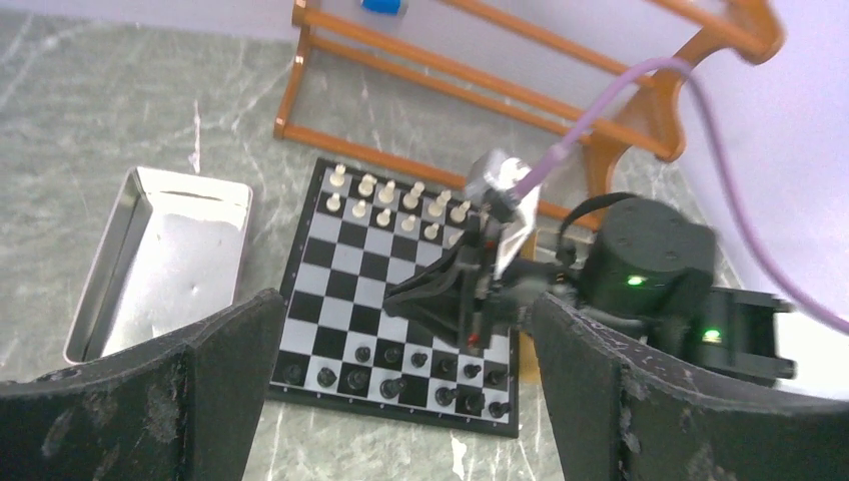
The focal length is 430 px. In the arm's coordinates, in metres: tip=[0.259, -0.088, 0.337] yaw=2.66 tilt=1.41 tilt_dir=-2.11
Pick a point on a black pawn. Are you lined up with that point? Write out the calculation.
Black pawn: pixel (325, 375)
Spot straight below the gripper: (298, 415)
Gap right in the picture ≈ 0.017 m
Gap up in the picture ≈ 0.033 m
Picture right, in the arm's axes = (cos(yaw), sin(yaw)) = (cos(2.66), sin(2.66)) = (-0.886, 0.463)
Picture up, in the arm's axes = (-sin(yaw), cos(yaw)) = (-0.463, -0.886)
Move = gap right * picture right + gap up * picture up = 0.017 * (-0.886, 0.463) + 0.033 * (-0.463, -0.886) = (-0.030, -0.021) m
Target = tip + move = (0.259, -0.088) + (-0.030, -0.021) = (0.229, -0.109) m
Distance to move = sqrt((-0.030)^2 + (-0.021)^2) = 0.037 m
Lined up (within 0.02 m)? 0.037 >= 0.02, so no
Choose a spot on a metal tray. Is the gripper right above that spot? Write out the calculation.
Metal tray: pixel (163, 275)
Spot straight below the gripper: (298, 415)
Gap right in the picture ≈ -0.150 m
Gap up in the picture ≈ 0.121 m
Picture right, in the arm's axes = (cos(yaw), sin(yaw)) = (cos(2.66), sin(2.66)) = (-0.886, 0.463)
Picture up, in the arm's axes = (-sin(yaw), cos(yaw)) = (-0.463, -0.886)
Move = gap right * picture right + gap up * picture up = -0.150 * (-0.886, 0.463) + 0.121 * (-0.463, -0.886) = (0.077, -0.177) m
Target = tip + move = (0.259, -0.088) + (0.077, -0.177) = (0.336, -0.265) m
Distance to move = sqrt(0.077^2 + (-0.177)^2) = 0.193 m
Lined up (within 0.02 m)? 0.193 >= 0.02, so no
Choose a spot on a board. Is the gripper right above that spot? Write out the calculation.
Board: pixel (354, 256)
Spot straight below the gripper: (298, 415)
Gap right in the picture ≈ 0.036 m
Gap up in the picture ≈ 0.169 m
Picture right, in the arm's axes = (cos(yaw), sin(yaw)) = (cos(2.66), sin(2.66)) = (-0.886, 0.463)
Picture up, in the arm's axes = (-sin(yaw), cos(yaw)) = (-0.463, -0.886)
Move = gap right * picture right + gap up * picture up = 0.036 * (-0.886, 0.463) + 0.169 * (-0.463, -0.886) = (-0.110, -0.133) m
Target = tip + move = (0.259, -0.088) + (-0.110, -0.133) = (0.149, -0.221) m
Distance to move = sqrt((-0.110)^2 + (-0.133)^2) = 0.173 m
Lined up (within 0.02 m)? 0.173 >= 0.02, so no
